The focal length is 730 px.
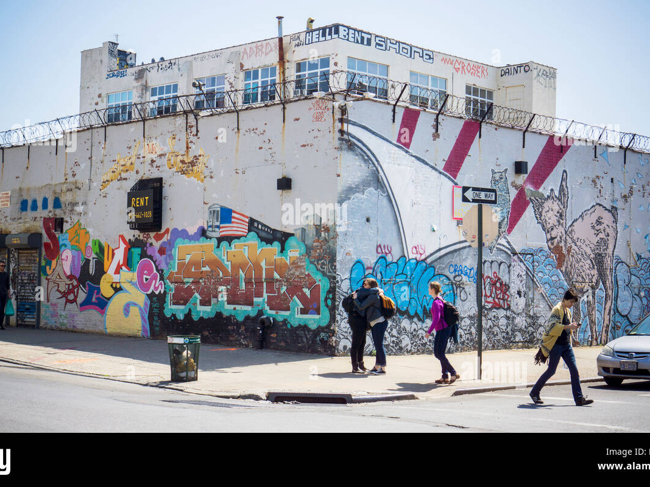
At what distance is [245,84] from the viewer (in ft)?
131

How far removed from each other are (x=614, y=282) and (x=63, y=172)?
17.5m

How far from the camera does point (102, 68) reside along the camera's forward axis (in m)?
46.9

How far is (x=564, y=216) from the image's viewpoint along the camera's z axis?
21.4 meters

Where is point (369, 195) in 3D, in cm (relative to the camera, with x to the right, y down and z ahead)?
(103, -110, 1680)

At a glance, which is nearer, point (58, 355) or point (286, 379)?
point (286, 379)

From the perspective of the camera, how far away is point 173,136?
64.8ft

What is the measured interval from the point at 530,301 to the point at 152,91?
1219 inches

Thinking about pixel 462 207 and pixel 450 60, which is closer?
pixel 462 207

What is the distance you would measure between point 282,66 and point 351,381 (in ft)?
92.8

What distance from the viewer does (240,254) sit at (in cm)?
1796

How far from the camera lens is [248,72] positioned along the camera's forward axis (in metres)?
39.8

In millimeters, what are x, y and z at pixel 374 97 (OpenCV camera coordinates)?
(1166, -3465, 17207)

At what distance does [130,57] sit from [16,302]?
28.0 meters

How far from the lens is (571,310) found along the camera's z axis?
846 inches

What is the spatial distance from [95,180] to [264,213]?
6.78 meters

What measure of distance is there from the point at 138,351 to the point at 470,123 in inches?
401

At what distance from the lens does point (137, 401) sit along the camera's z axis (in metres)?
9.96

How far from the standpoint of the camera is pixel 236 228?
59.3 feet

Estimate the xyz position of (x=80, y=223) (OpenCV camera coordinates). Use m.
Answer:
(-7.42, -0.60, 21.92)
